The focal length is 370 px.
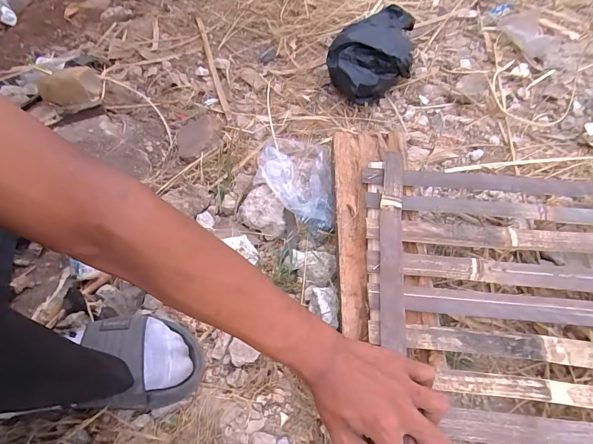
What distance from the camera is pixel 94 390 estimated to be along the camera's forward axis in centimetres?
33.0

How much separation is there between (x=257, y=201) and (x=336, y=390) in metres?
0.30

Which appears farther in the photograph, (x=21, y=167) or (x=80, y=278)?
(x=80, y=278)

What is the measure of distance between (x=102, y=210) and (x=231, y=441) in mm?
317

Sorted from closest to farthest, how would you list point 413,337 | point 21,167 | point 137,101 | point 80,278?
point 21,167 → point 413,337 → point 80,278 → point 137,101

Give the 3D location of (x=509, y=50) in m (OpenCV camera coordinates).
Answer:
(0.479, -0.386, 0.830)

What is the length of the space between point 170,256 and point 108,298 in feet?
1.14

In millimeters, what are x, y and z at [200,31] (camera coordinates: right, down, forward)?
(-259, -517, 1001)

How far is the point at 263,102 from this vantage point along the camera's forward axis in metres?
0.77

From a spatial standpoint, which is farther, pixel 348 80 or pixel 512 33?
pixel 512 33

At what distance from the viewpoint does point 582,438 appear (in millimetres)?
345

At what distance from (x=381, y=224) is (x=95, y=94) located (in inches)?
28.21

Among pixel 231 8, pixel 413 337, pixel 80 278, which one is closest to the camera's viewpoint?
pixel 413 337

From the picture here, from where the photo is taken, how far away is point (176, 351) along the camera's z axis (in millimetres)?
441

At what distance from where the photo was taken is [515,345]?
1.277 feet

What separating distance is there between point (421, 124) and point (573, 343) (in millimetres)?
438

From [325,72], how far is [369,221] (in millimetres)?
468

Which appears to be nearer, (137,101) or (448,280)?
(448,280)

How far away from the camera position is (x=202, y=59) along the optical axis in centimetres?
91.4

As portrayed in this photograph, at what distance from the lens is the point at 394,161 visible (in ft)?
1.68

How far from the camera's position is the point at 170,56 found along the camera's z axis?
0.94m

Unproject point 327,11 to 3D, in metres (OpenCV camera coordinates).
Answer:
(0.082, -0.547, 0.959)

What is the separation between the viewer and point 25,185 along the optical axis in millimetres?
197
